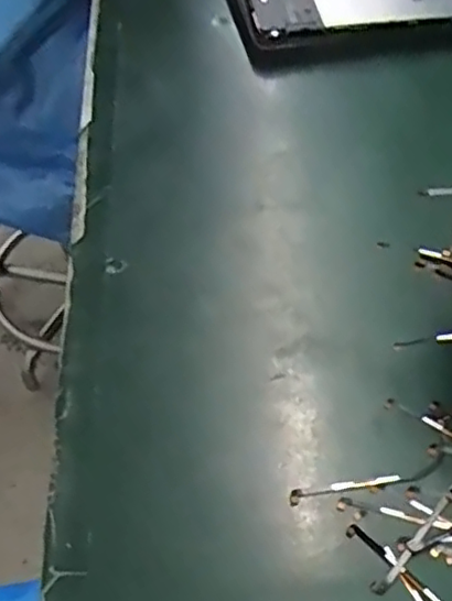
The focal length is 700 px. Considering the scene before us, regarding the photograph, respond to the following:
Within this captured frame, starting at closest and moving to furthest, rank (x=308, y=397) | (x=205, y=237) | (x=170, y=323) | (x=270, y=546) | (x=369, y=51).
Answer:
(x=270, y=546) < (x=308, y=397) < (x=170, y=323) < (x=205, y=237) < (x=369, y=51)

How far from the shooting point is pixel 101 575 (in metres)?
0.294

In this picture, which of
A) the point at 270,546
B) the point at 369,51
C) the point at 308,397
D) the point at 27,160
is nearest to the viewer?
the point at 270,546

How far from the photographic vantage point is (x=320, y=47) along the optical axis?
1.672 ft

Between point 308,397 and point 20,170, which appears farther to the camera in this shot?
point 20,170

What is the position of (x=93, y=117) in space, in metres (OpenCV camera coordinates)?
(-0.090, -0.124, 0.504)

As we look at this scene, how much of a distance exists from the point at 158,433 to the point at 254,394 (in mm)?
54

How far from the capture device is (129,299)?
15.37 inches

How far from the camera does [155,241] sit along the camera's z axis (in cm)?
42.1

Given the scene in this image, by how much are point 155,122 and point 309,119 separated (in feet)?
0.352

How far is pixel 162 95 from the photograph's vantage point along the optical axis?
51.3 centimetres

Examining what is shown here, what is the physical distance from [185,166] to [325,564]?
0.889ft

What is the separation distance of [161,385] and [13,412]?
0.921m

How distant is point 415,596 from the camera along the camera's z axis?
27.8 cm

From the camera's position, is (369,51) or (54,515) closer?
(54,515)

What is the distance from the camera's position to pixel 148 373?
1.195ft

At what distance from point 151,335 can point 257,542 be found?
128 millimetres

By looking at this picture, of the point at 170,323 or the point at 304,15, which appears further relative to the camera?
the point at 304,15

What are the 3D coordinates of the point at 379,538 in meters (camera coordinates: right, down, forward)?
(0.068, 0.106, 0.295)

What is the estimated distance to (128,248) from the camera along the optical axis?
0.404 m

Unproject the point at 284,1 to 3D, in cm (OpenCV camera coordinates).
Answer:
(4.4, -21.5, 52.9)

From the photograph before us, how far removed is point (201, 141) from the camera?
0.472m

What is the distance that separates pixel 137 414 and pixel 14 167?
1.927 feet
